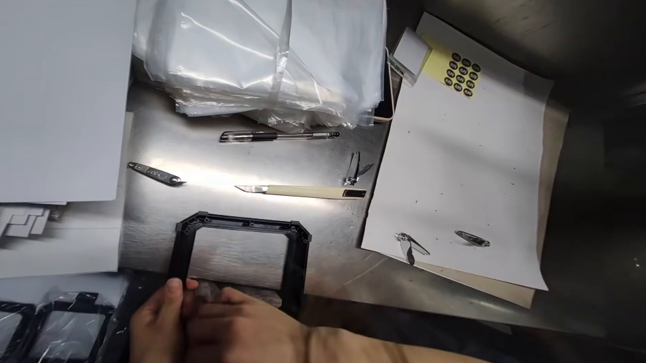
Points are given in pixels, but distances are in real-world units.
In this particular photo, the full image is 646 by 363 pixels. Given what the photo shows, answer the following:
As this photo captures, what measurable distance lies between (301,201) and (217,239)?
11.1 centimetres

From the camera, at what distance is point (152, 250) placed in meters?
0.159

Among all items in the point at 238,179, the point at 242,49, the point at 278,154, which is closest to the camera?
the point at 242,49

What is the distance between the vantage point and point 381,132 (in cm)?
35.1

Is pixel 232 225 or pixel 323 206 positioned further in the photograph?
pixel 323 206

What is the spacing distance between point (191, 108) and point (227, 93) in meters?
0.040

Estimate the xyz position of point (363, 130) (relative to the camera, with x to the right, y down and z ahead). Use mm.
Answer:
(48, -90, 334)

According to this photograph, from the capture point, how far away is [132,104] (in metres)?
0.185

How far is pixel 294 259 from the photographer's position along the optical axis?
235 mm

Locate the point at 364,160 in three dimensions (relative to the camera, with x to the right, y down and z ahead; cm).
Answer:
(5.0, -3.5, 32.3)

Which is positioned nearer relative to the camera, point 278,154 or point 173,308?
point 173,308

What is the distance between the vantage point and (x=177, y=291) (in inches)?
5.88

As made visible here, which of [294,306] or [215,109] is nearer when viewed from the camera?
[215,109]

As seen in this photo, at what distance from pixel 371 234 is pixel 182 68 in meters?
0.303

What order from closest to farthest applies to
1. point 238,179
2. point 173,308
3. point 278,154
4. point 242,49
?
point 173,308 → point 242,49 → point 238,179 → point 278,154

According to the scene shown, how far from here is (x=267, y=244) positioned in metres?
0.227

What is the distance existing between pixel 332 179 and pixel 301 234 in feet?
0.328

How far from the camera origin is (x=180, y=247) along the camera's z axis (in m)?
0.165

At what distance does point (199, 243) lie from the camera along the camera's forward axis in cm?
18.6

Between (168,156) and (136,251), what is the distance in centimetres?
12.9

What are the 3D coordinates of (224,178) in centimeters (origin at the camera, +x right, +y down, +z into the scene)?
(-9.9, -0.5, 21.1)

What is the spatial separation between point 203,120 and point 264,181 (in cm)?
11.7

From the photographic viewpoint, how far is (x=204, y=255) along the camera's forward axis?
18.7 centimetres
